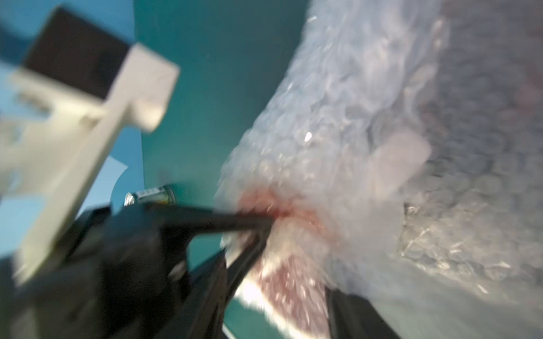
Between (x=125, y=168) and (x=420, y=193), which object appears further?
(x=125, y=168)

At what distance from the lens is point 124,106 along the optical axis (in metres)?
0.078

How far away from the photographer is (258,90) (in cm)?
20.0

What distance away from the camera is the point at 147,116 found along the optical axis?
0.085 m

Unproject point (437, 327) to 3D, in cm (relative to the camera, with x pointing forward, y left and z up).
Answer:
(12.8, -10.7, -9.5)

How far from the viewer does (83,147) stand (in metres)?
0.074

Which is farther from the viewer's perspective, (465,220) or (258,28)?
(258,28)

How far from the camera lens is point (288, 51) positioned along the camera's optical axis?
6.83 inches

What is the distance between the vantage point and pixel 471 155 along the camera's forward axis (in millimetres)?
112

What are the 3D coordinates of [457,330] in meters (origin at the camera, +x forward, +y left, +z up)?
(0.123, -0.115, -0.093)

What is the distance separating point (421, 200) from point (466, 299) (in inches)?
2.31

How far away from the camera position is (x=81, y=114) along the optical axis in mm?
78

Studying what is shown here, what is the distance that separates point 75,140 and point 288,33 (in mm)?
171

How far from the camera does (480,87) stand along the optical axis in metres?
0.106

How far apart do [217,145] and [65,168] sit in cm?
18.5

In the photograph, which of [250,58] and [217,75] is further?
[217,75]

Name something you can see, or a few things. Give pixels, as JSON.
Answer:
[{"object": "mug", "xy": [288, 281]}]

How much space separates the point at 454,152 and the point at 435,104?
0.097 ft
